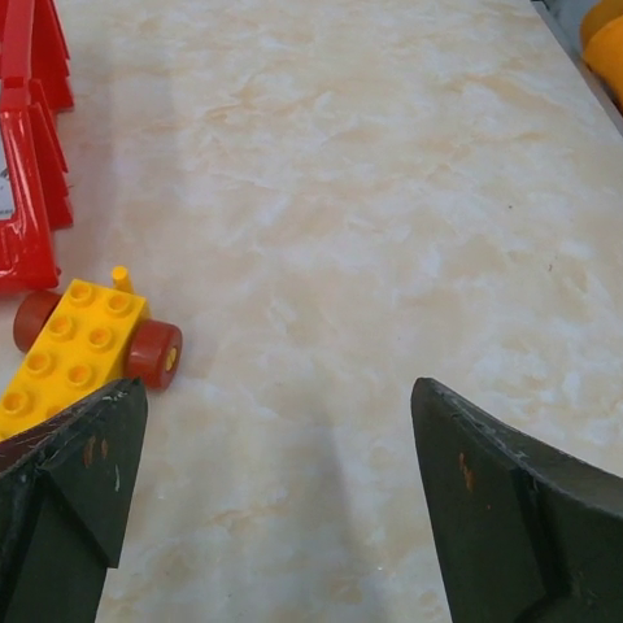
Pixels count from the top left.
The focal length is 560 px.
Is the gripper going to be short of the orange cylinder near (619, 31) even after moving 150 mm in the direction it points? yes
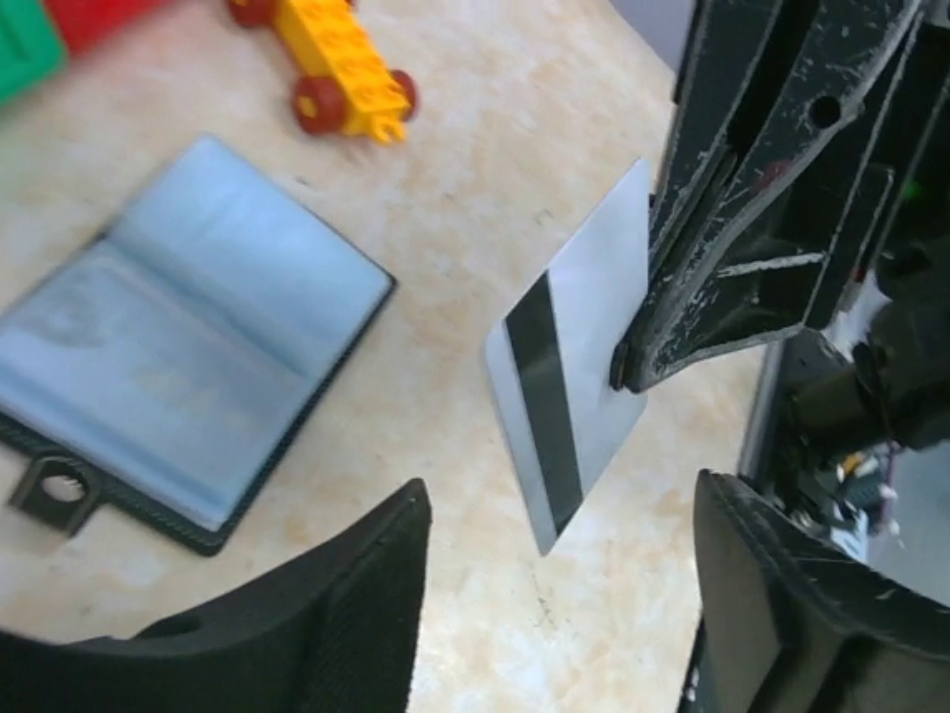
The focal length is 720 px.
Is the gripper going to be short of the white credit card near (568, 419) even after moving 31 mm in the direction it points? no
